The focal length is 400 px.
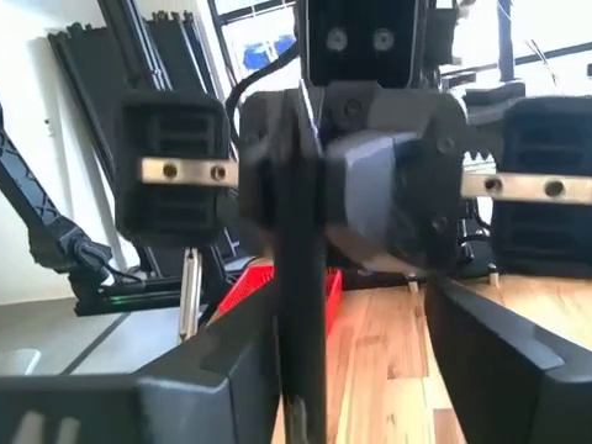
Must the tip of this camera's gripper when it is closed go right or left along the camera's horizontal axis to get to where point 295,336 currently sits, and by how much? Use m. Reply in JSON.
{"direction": "left", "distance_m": 0.019}

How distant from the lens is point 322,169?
0.083 metres

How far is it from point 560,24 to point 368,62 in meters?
3.509

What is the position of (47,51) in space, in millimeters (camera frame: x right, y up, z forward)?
(-1632, 1126, 2741)

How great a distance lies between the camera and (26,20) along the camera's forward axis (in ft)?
8.740

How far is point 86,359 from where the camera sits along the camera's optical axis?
7.008 feet

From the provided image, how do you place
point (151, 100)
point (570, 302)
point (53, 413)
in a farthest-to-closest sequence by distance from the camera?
1. point (570, 302)
2. point (151, 100)
3. point (53, 413)

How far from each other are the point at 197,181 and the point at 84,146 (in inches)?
123.26

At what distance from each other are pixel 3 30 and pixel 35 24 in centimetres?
22.5

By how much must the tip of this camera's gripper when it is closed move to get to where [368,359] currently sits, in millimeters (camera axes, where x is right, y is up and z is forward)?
(62, -134, 332)

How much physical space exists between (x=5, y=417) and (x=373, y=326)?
19.04 inches

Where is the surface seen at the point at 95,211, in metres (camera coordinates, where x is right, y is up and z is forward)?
(-1.421, 0.075, 2.948)

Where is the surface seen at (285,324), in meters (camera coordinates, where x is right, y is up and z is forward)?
(-0.002, -0.022, 0.085)

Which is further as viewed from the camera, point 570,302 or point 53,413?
point 570,302

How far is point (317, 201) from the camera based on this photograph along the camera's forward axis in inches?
3.31

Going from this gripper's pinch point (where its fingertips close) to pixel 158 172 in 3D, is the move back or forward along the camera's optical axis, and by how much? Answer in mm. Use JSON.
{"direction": "forward", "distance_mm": 25}

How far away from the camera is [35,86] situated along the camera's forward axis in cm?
266.1

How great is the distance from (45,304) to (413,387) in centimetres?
323.0

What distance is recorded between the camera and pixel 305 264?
3.28 inches

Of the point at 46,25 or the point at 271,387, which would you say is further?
the point at 46,25

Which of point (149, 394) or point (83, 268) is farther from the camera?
point (83, 268)

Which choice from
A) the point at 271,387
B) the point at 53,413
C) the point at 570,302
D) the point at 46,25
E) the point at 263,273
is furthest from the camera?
the point at 46,25

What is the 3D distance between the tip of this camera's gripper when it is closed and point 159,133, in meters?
0.083

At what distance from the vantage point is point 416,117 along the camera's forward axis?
11.7cm

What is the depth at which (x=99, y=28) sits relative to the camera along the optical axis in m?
2.847

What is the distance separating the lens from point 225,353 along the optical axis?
0.065 meters

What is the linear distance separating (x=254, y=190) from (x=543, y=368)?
6.2 cm
